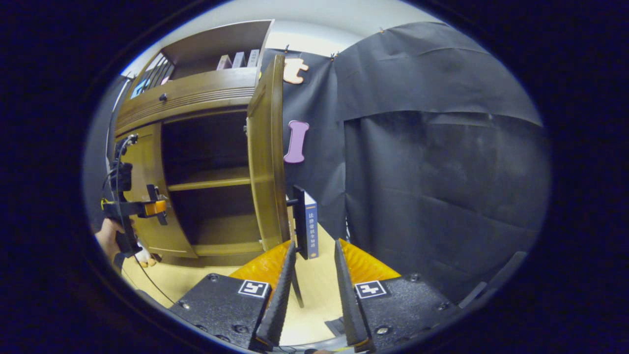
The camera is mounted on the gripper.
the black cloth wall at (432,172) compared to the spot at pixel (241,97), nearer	The spot at pixel (241,97)
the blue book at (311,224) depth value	51 centimeters
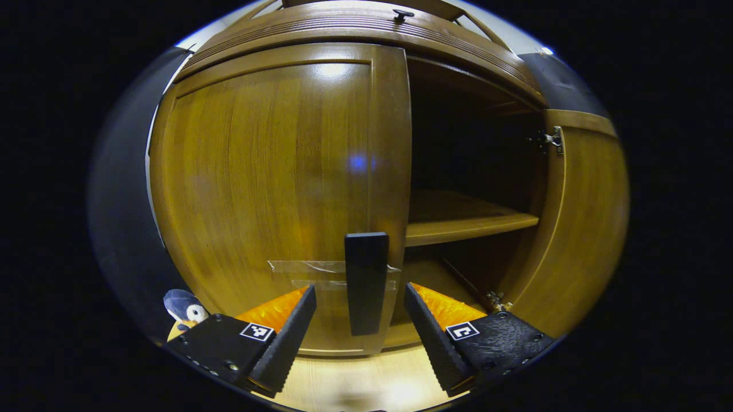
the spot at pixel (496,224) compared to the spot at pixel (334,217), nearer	The spot at pixel (334,217)
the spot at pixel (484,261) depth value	34 centimeters
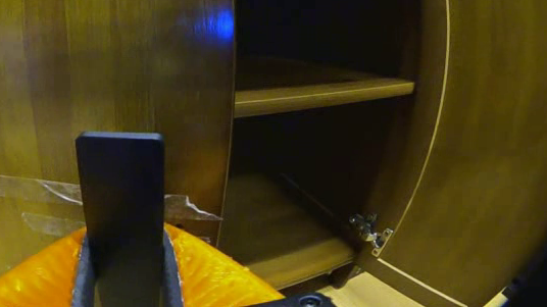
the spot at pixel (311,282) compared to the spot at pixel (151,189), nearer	The spot at pixel (151,189)
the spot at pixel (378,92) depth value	29 centimeters
